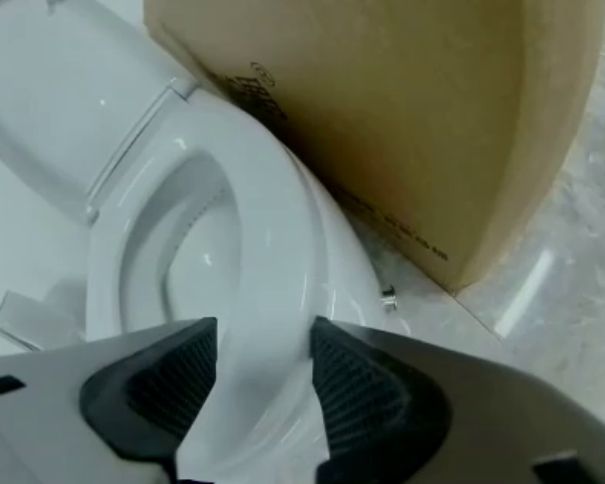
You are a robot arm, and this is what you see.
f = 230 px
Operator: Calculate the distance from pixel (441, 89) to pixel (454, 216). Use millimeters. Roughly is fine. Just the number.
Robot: 138
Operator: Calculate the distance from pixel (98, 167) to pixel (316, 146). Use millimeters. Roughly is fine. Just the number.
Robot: 460
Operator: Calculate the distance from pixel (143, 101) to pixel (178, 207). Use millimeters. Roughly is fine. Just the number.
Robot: 238
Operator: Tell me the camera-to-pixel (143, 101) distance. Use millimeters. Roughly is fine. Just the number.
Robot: 339
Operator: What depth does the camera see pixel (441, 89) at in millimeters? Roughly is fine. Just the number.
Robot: 95
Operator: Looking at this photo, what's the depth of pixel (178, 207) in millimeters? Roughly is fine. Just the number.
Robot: 383
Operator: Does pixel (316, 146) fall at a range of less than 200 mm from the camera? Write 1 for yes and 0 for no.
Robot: 0
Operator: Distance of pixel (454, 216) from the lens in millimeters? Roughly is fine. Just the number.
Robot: 203
